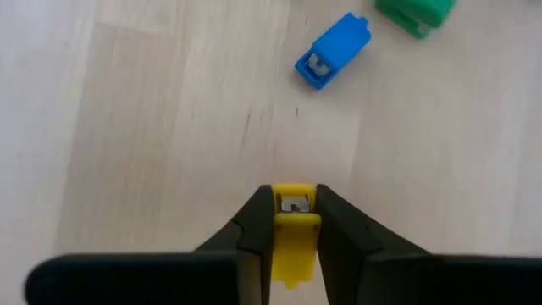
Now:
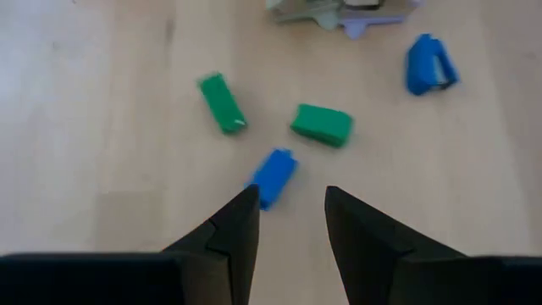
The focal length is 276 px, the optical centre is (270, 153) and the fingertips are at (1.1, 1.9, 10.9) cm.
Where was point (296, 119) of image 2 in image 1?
out of view
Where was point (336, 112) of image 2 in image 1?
out of view
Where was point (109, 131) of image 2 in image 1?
out of view
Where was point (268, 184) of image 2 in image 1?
[334, 52]
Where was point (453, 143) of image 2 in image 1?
out of view
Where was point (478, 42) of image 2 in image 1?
out of view
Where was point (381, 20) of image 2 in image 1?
out of view
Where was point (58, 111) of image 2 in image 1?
out of view
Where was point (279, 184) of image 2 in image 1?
[347, 56]
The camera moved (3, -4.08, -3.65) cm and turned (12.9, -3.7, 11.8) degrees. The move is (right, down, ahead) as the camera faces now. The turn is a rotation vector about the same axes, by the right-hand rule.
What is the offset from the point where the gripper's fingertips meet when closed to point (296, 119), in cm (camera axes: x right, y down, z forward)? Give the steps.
Same point in image 1: out of view, so can't triangulate
Depth ≈ 17.8 cm
Right of the camera = (x - centre x) · depth / focal length = (296 - 270) · 17.8 / 276 = 1.7 cm
Down from the camera = (y - centre y) · depth / focal length = (119 - 153) · 17.8 / 276 = -2.2 cm
Offset = (right, down, depth) - fingertips = (1.7, -2.2, 17.8) - (1.1, 1.9, 10.9) = (0.6, -4.1, 6.9) cm
If I closed now, would that point be between the fingertips? no
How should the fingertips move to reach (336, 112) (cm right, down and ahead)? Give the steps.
Same point in image 1: out of view, so can't triangulate
Depth ≈ 17.3 cm
Right of the camera = (x - centre x) · depth / focal length = (336 - 270) · 17.3 / 276 = 4.1 cm
Down from the camera = (y - centre y) · depth / focal length = (112 - 153) · 17.3 / 276 = -2.6 cm
Offset = (right, down, depth) - fingertips = (4.1, -2.6, 17.3) - (1.1, 1.9, 10.9) = (3.0, -4.5, 6.4) cm
If I closed now, would that point be between the fingertips? no
